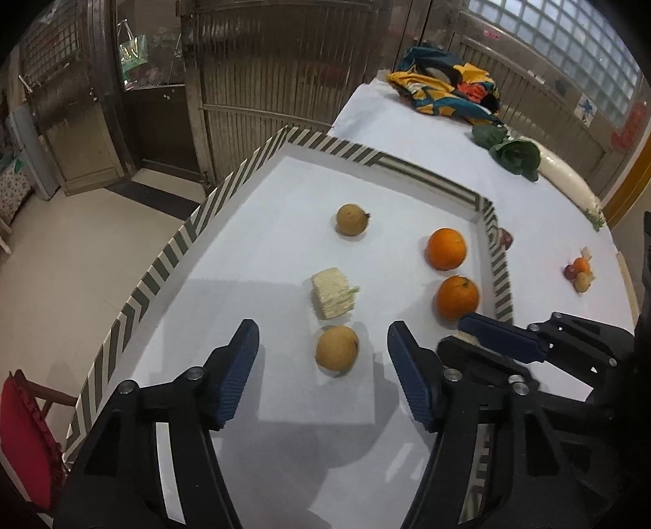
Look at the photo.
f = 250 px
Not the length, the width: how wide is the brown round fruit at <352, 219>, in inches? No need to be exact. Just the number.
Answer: 1
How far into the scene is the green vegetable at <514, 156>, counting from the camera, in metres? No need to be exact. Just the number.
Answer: 0.35
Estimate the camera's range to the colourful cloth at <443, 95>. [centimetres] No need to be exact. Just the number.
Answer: 37
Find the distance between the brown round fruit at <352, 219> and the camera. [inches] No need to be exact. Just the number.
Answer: 7
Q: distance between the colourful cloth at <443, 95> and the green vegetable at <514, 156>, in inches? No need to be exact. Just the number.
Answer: 7
